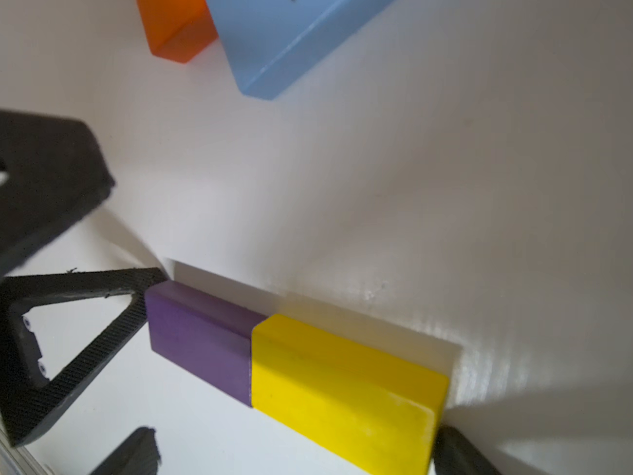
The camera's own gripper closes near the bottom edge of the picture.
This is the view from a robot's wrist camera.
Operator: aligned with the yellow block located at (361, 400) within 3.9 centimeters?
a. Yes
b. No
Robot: a. Yes
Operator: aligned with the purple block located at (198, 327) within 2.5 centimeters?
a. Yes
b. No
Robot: b. No
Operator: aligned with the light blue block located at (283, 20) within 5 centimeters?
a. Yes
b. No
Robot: b. No
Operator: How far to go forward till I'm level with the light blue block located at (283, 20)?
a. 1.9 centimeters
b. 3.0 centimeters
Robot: b. 3.0 centimeters
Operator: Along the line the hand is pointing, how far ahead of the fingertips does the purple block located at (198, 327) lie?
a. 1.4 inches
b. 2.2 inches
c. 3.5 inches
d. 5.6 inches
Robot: a. 1.4 inches
